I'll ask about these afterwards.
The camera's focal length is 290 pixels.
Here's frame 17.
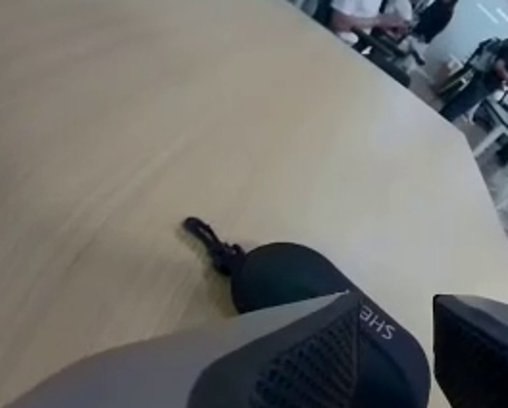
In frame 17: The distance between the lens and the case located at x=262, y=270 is 19 centimeters.
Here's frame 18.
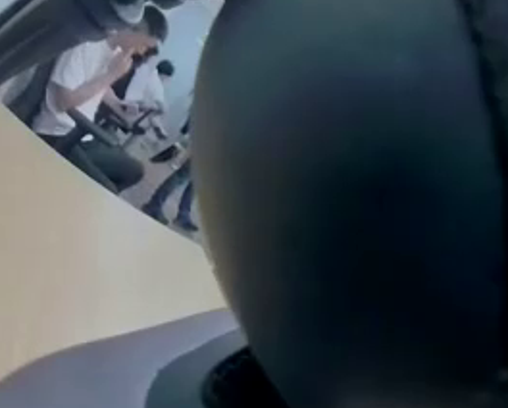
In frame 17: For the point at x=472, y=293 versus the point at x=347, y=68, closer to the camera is the point at x=472, y=293.
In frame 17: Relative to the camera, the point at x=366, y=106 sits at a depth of 54 centimeters.
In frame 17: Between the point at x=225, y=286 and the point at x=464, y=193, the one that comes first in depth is the point at x=225, y=286.
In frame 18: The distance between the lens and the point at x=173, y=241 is 87 centimeters.
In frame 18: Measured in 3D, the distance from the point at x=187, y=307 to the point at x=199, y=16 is 551 centimeters.
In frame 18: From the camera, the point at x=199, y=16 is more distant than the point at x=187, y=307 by 422 centimeters.
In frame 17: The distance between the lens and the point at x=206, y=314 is 21 centimeters.
